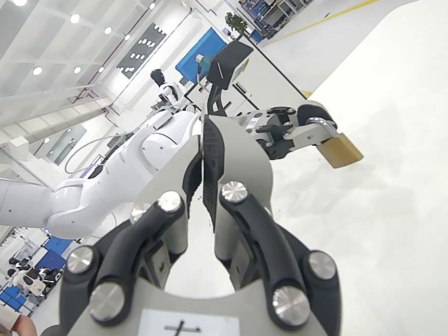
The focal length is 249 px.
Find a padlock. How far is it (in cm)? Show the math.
Pixel: (340, 151)
Opposite edges: (328, 162), (351, 142)
Size in the image = √((351 − 328)² + (162 − 142)²) = 30 px
Physical size ≈ 3.6 cm
Distance = focal length × physical size ÷ size in the image = 249 × 3.6 ÷ 30 = 29.9 cm
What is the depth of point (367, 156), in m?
0.299
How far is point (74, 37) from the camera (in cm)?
500.9
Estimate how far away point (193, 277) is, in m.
0.448
